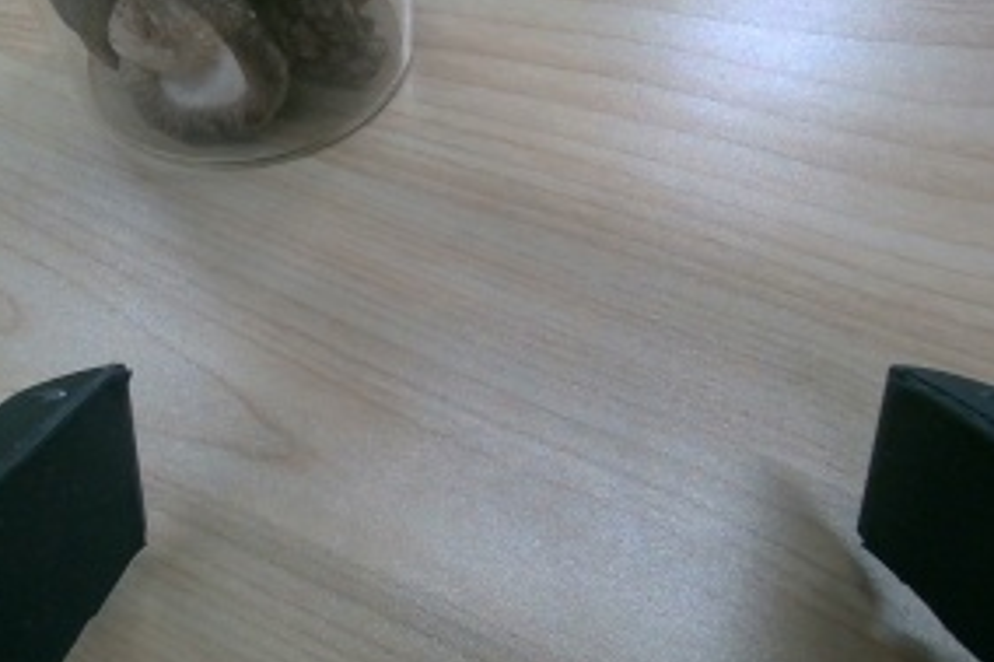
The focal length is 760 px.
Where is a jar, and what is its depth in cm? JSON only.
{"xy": [229, 19], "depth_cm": 11.2}
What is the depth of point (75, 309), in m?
0.117
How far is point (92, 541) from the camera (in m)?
0.074
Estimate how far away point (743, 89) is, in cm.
14.1
